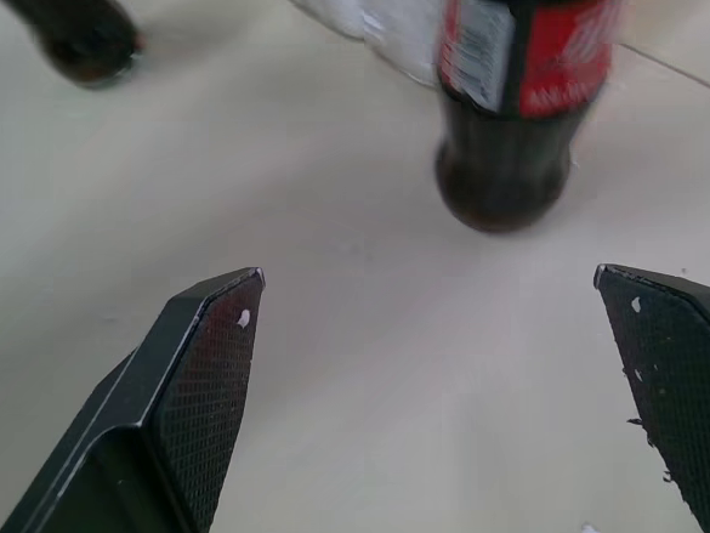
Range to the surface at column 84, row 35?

26.7 cm.

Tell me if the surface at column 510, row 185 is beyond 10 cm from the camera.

Yes.

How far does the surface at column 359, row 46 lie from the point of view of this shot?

27.6 cm.

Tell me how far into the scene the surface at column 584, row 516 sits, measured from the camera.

14.1 cm.

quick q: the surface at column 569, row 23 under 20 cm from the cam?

Yes.

